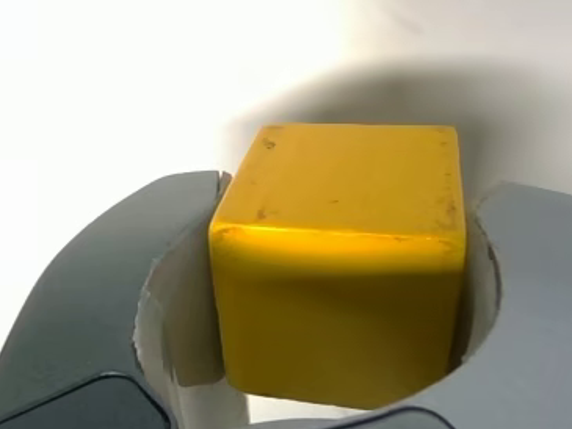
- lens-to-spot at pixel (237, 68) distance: 7.5 inches
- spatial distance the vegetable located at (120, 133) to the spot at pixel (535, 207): No vegetable in this image
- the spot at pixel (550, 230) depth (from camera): 3.5 inches
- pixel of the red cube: No red cube in view
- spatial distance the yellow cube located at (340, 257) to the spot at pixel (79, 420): 1.8 inches
